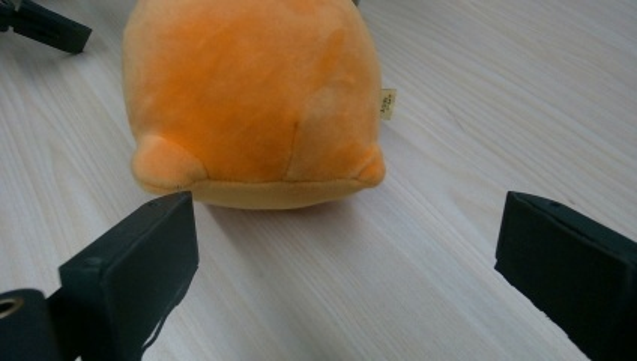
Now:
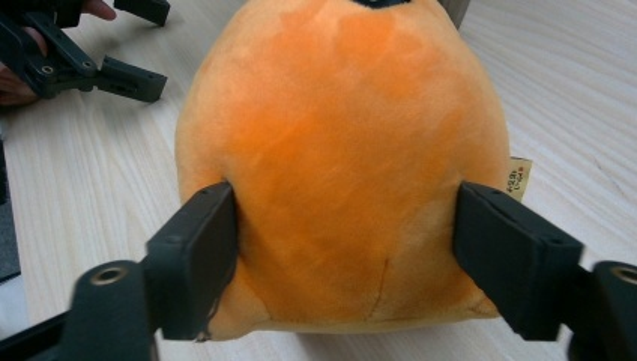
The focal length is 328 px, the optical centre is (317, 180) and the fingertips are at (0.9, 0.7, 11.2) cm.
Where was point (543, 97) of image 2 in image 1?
[414, 63]
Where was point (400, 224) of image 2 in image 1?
[304, 98]
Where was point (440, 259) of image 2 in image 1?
[334, 133]
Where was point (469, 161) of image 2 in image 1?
[352, 67]
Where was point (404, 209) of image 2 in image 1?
[307, 88]
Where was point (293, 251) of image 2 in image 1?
[228, 116]
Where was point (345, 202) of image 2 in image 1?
[266, 78]
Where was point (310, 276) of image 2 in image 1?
[240, 136]
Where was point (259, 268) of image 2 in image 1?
[198, 133]
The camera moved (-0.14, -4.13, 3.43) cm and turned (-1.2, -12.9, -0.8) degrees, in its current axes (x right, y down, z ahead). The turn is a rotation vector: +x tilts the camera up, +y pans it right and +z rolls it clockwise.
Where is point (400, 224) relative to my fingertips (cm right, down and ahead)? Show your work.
Same point in image 1: (304, 98)
Lens distortion: small
Corrected for the turn = (304, 98) rotated by (1.2, 12.9, 0.8) degrees = (380, 90)
Shift in y = 90 - 224 = -134 px
Pixels from centre = 90 - 180 = -90 px
Depth = (focal length * move down - pixels from centre * move ahead) / shift = (328 * (-4.13) - (-90) * 3.43) / (-134) = (-1354.64 - (-308.7)) / (-134) = -1045.94 / (-134) = 7.8 cm
Right of the camera = (x - centre x) * depth / focal length = (400 - 317) * 7.8 / 328 = 2.0 cm
Down from the camera = (y - centre y) * depth / focal length = (224 - 180) * 7.8 / 328 = 1.0 cm
Offset = (right, down, depth) - fingertips = (2.0, 1.0, 7.8) - (0.9, 0.7, 11.2) = (1.1, 0.3, -3.4) cm
Between the fingers? maybe
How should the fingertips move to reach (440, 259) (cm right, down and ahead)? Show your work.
Same point in image 1: (334, 133)
Lens distortion: small
Corrected for the turn = (334, 133) rotated by (1.2, 12.9, 0.8) degrees = (411, 125)
Shift in y = 125 - 259 = -134 px
Pixels from centre = 125 - 180 = -55 px
Depth = (focal length * move down - pixels from centre * move ahead) / shift = (328 * (-4.13) - (-55) * 3.43) / (-134) = (-1354.64 - (-188.65)) / (-134) = -1165.99 / (-134) = 8.7 cm
Right of the camera = (x - centre x) * depth / focal length = (440 - 317) * 8.7 / 328 = 3.3 cm
Down from the camera = (y - centre y) * depth / focal length = (259 - 180) * 8.7 / 328 = 2.1 cm
Offset = (right, down, depth) - fingertips = (3.3, 2.1, 8.7) - (0.9, 0.7, 11.2) = (2.4, 1.4, -2.5) cm
Between the fingers? maybe
